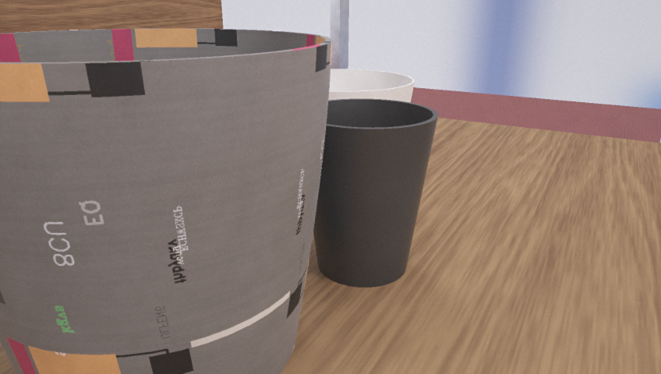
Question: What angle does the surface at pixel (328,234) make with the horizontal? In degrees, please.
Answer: 83

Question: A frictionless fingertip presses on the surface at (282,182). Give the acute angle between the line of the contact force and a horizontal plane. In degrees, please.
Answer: 6

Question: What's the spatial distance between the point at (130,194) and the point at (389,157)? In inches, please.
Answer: 6

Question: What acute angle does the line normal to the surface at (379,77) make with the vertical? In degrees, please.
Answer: 84

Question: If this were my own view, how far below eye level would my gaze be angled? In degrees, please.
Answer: 21

